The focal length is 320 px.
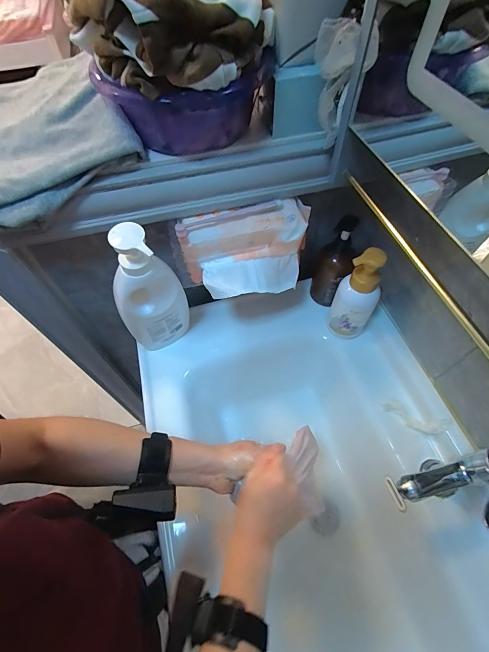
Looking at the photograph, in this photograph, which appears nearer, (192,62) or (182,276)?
(192,62)

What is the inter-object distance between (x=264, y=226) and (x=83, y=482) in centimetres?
44.7

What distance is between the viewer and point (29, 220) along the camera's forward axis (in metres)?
0.439

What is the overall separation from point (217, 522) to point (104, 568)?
0.233m

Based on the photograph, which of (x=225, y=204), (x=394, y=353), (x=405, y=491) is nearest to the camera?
(x=405, y=491)

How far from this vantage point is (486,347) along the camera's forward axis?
0.423m

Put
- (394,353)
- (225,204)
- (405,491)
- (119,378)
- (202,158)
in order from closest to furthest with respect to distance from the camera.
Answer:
(405,491)
(202,158)
(225,204)
(394,353)
(119,378)

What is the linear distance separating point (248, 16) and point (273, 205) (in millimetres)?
249

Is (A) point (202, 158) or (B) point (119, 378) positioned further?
(B) point (119, 378)

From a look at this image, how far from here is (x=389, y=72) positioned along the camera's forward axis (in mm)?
466

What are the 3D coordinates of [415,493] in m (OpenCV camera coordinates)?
(0.220, 0.216, 0.407)

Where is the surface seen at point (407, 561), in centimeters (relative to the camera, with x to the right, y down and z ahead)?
(30.7, 44.5, 59.6)

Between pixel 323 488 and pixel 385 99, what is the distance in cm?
70.3

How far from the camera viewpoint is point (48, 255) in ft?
1.798

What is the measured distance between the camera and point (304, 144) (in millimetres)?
494

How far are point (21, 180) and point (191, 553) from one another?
1.907 ft

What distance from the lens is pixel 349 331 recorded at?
61.8 cm

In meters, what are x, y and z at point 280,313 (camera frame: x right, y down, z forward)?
(0.079, -0.028, 0.688)

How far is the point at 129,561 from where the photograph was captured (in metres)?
0.382

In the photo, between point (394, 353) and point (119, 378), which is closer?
point (394, 353)

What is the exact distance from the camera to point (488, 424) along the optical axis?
0.469 metres

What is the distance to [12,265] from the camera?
0.530 meters

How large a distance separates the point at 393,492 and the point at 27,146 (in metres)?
0.779
